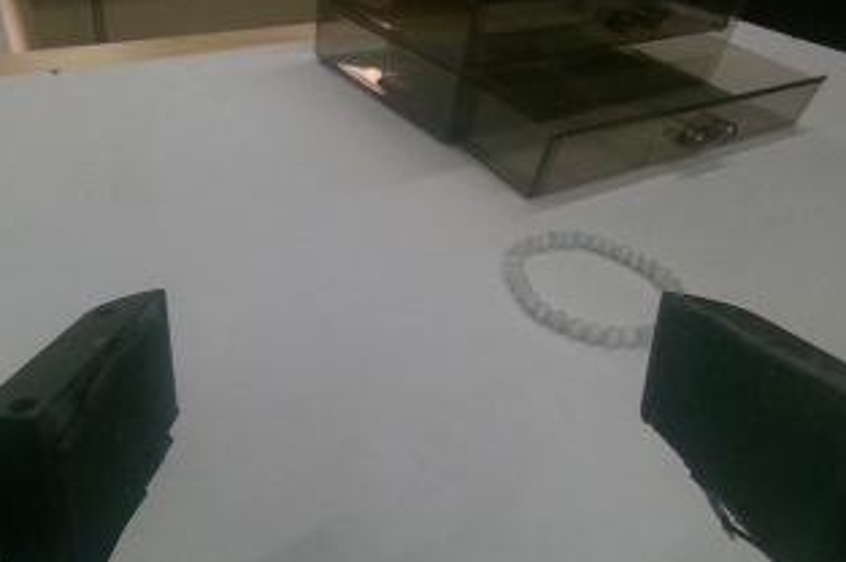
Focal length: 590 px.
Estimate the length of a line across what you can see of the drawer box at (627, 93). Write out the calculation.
Physical span ≈ 26.0 cm
Edges: (368, 93), (814, 93)
Apparent span = 814 - 368 = 446 px
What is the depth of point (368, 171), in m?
0.271
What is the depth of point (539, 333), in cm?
19.4
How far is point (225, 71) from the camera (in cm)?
35.3
